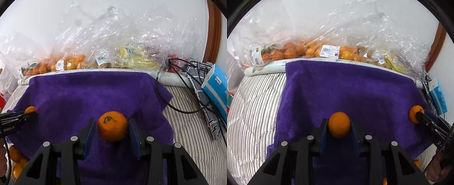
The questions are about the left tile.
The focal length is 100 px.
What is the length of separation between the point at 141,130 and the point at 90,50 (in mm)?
283

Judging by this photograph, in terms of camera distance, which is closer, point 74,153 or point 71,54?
point 74,153

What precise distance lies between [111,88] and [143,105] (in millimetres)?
84

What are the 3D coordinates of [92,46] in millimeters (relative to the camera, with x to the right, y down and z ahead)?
(-68, -150, 279)

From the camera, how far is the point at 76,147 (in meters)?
0.07

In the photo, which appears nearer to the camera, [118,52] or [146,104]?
[146,104]

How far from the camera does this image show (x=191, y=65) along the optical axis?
20.8cm

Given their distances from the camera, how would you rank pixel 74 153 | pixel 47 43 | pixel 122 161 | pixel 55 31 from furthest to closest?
pixel 47 43 → pixel 55 31 → pixel 122 161 → pixel 74 153

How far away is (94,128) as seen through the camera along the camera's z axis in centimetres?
10.4

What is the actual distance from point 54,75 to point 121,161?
0.844 feet

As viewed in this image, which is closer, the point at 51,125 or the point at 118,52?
the point at 51,125

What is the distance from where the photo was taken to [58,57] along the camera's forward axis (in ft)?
1.00

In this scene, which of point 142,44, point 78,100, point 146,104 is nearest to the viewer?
point 146,104

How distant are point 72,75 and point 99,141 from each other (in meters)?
0.17

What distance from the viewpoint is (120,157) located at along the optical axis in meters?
0.11

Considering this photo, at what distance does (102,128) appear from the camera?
113 millimetres

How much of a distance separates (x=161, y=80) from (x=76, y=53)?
0.28m

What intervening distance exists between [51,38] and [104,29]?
0.710ft

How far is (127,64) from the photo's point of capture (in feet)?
0.70

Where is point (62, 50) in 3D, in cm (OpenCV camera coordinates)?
(-18.6, -15.5, 29.1)

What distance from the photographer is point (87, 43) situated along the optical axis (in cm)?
27.8

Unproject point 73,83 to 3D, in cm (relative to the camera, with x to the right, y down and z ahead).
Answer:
(-10.1, -2.4, 22.5)

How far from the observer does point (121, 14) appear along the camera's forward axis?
0.23m
